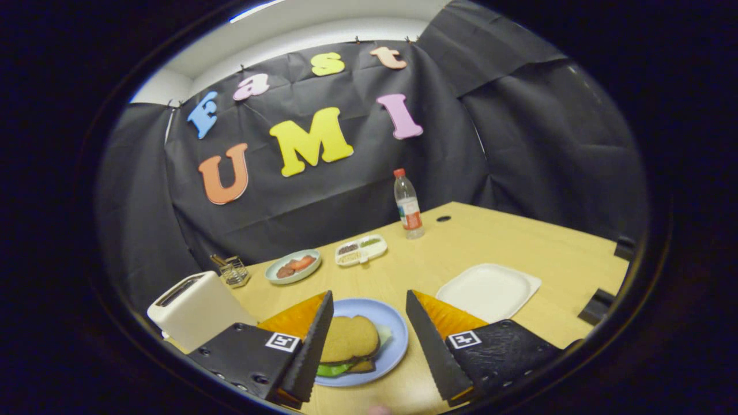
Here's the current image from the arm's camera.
Can you tell me which is farther away, the small dish located at (293, 267) or the white tray located at (489, 291)?
A. the white tray
B. the small dish
B
Can you tell me which is farther away, the blue plate located at (394, 334) or the surface at (374, 79)?
A. the surface at (374, 79)
B. the blue plate located at (394, 334)
A
Can you tell me which is farther away, the divided container located at (361, 250) or the wooden table located at (519, 242)?
A. the divided container
B. the wooden table
A
Can you tell me which is farther away, the surface at (383, 244) or the surface at (455, 143)?
A. the surface at (455, 143)
B. the surface at (383, 244)
A
Can you tell me which is farther away, the surface at (332, 250) or the surface at (361, 195)?
A. the surface at (361, 195)
B. the surface at (332, 250)
A
